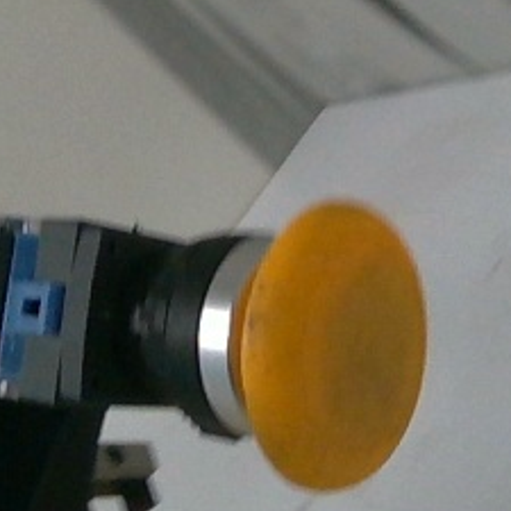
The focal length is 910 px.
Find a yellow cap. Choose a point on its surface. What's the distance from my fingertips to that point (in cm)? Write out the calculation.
Where the fingertips would meet: at (253, 368), depth ≈ 10.0 cm
Yellow cap: at (330, 307), depth ≈ 12.0 cm
Ahead = object depth - fingertip depth = 12.0 - 10.0 = 2.0 cm
Right of the fingertips ≈ 1.2 cm
Down from the fingertips ≈ -0.4 cm
Straight-line distance = sqrt(ahead^2 + right^2 + down^2) = sqrt(2.0^2 + 1.2^2 + (-0.4)^2) = 2.4 cm
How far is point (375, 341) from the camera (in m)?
0.12
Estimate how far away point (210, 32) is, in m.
0.93
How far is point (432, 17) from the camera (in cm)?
68.9
